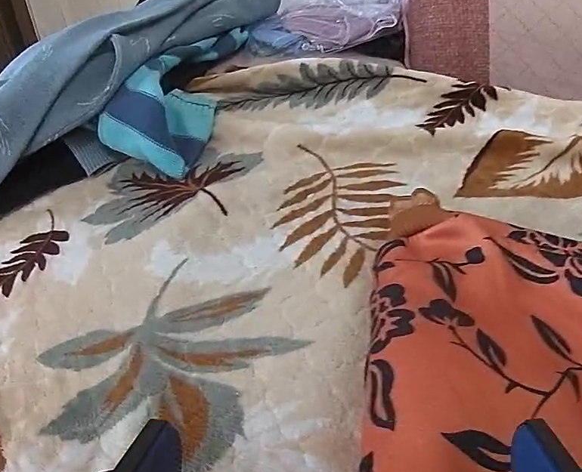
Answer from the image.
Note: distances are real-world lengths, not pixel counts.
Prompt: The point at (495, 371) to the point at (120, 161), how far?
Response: 0.408m

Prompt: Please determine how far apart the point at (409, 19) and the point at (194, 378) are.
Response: 0.520m

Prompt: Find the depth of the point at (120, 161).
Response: 0.454m

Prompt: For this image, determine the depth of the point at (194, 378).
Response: 0.247m

